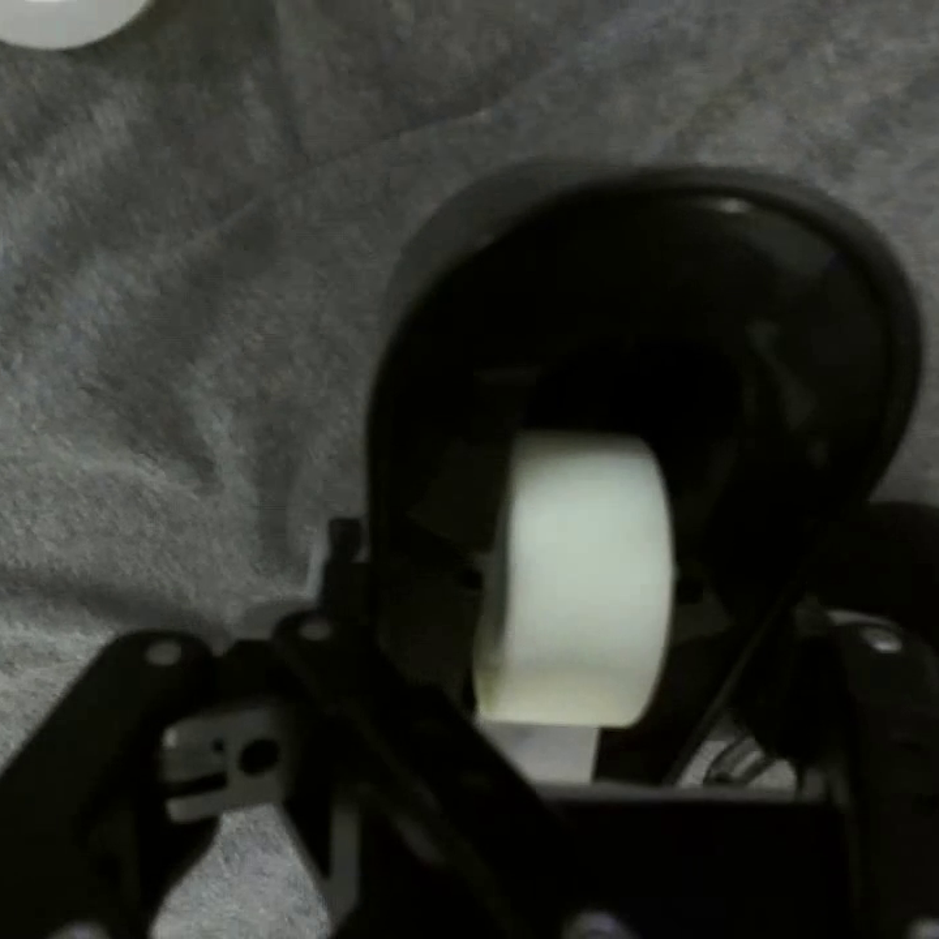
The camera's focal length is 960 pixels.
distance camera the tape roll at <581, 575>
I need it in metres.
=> 0.116 m
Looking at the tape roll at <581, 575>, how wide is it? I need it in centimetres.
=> 2.3 cm
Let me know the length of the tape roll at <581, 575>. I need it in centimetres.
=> 3.9 cm
